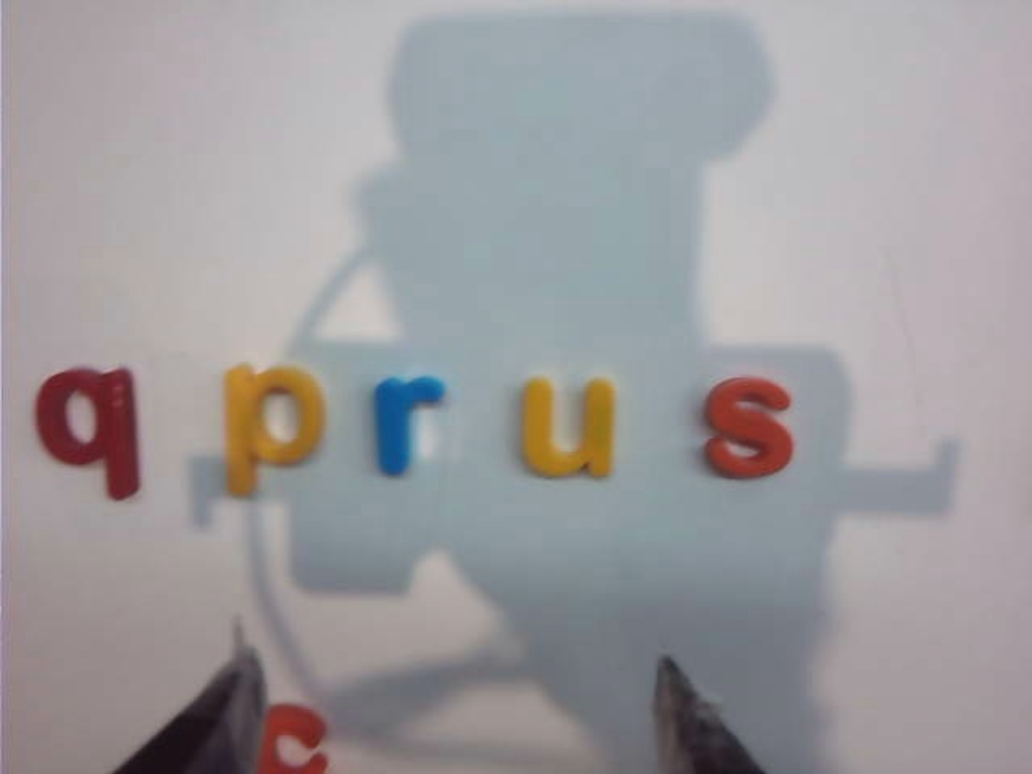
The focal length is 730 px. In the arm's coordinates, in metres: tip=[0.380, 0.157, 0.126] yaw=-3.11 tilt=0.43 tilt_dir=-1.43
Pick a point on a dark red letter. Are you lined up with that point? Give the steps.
Dark red letter: at (744, 426)
Where the gripper would land: (512, 492)
Gap right in the picture ≈ 0.056 m
Gap up in the picture ≈ 0.018 m
Picture right, in the arm's axes = (cos(yaw), sin(yaw)) = (cos(-3.11), sin(-3.11)) = (-1.000, -0.032)
Picture up, in the arm's axes = (-sin(yaw), cos(yaw)) = (0.032, -1.000)
Move = gap right × picture right + gap up × picture up = 0.056 × (-1.000, -0.032) + 0.018 × (0.032, -1.000) = (-0.055, -0.020) m
New position = tip + move = (0.380, 0.157) + (-0.055, -0.020) = (0.325, 0.137) m
Distance to move = √((-0.055)² + (-0.020)²) = 0.059 m
Lined up (within 0.02 m)? 0.059 ≥ 0.02, so no
